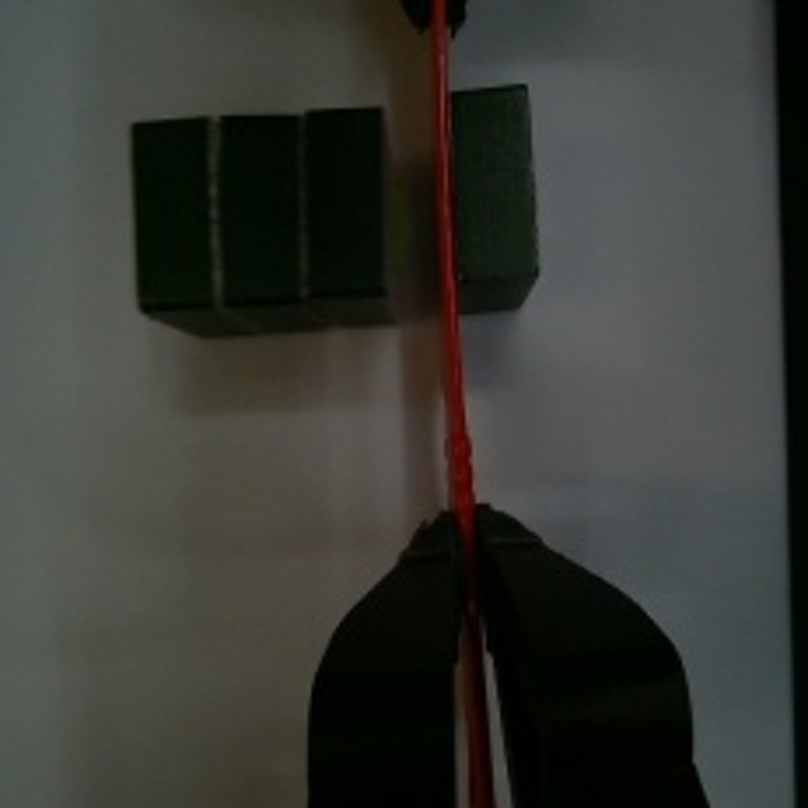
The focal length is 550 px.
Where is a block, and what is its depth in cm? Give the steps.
Pixel: (257, 218)
Endpoints: (222, 211), (295, 211)
Apparent span = 295 - 222 = 73 px
Actual span ≈ 1.5 cm
Depth = focal length * actual span / apparent span = 550 * 1.5 / 73 = 11.3 cm
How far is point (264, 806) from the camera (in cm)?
14.6
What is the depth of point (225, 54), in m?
0.143
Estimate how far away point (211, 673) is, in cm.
14.6
